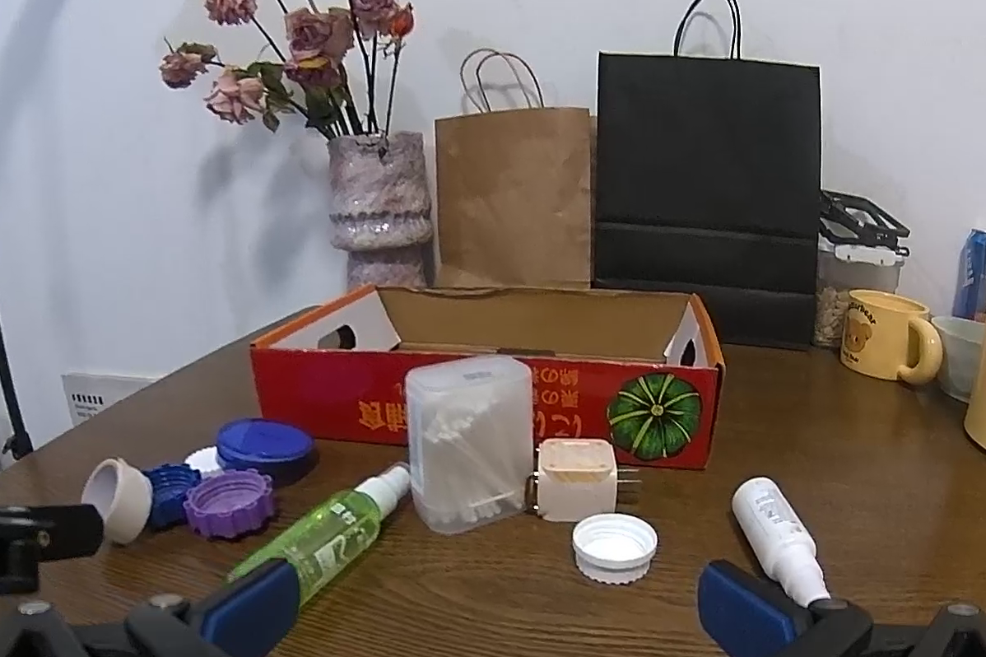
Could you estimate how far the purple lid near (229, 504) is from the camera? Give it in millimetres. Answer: Around 319 mm.
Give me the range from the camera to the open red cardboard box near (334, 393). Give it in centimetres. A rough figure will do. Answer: I'd say 41 cm.
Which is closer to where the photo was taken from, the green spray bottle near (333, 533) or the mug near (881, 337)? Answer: The green spray bottle, it seems.
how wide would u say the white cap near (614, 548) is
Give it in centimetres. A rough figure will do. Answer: Maybe 4 cm.
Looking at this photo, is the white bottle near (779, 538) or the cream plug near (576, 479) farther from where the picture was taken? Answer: the cream plug
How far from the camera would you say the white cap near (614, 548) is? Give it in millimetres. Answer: 281 mm from the camera.
